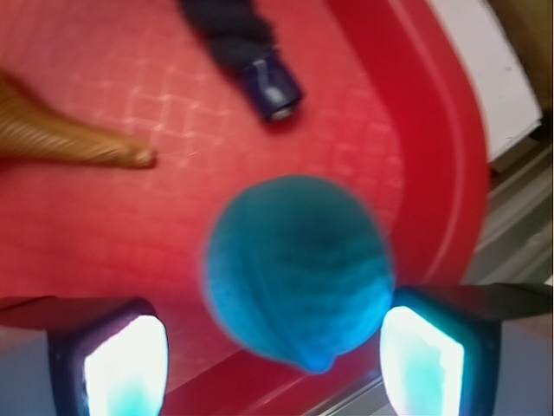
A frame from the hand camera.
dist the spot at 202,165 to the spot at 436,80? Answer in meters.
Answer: 0.065 m
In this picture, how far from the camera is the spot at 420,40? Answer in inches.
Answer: 2.7 in
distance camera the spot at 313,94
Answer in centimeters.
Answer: 8.1 cm
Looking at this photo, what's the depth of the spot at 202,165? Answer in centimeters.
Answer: 7.9 cm
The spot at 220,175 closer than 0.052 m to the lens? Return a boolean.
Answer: false
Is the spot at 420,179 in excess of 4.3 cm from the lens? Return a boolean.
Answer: true
